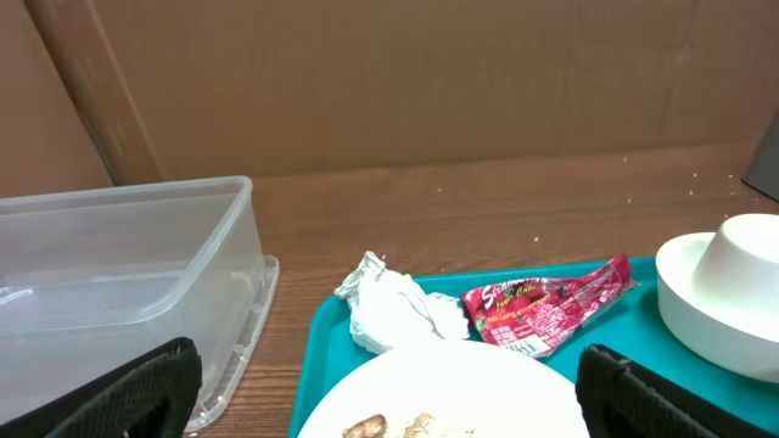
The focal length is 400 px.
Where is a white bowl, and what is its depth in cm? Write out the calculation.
Position in the image: (718, 267)
Endpoints: (717, 231), (717, 364)
Span in pixels = 364 - 231 = 133 px
Physical span ~ 8.6 cm
Distance from the camera = focal length * physical span / span in pixels = 400 * 8.6 / 133 = 25.9 cm
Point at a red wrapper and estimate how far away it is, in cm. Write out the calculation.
Position in the image: (528, 312)
Endpoints: (477, 330), (620, 296)
Span in pixels = sqrt((620 - 477)**2 + (330 - 296)**2) = 147 px
Physical span ~ 11.3 cm
Distance from the camera = focal length * physical span / span in pixels = 400 * 11.3 / 147 = 30.7 cm
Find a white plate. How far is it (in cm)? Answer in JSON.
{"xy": [469, 382], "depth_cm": 25.6}
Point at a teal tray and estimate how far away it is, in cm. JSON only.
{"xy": [628, 329], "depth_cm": 29.9}
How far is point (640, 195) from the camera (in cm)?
47.2
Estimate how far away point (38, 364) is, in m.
0.231
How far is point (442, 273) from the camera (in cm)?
38.4
